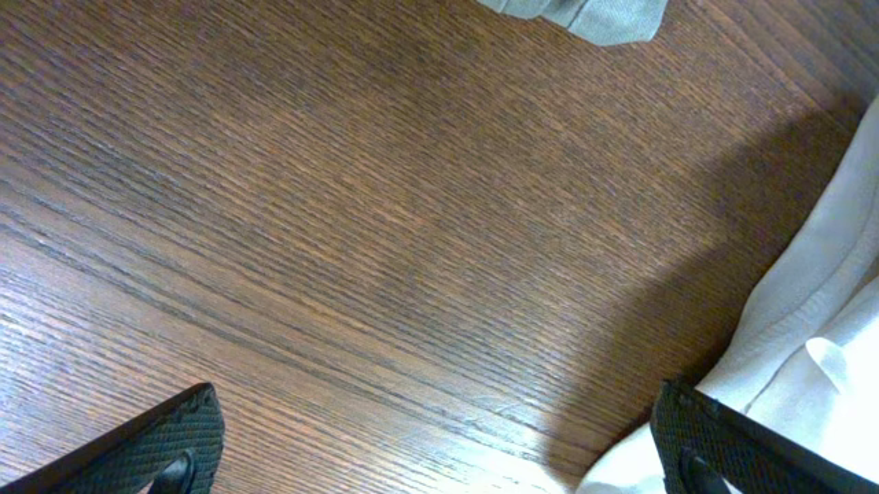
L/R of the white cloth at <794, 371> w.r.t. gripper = right
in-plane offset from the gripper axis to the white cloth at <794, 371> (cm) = right: 14 and down: 5
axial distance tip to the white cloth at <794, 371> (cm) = 7
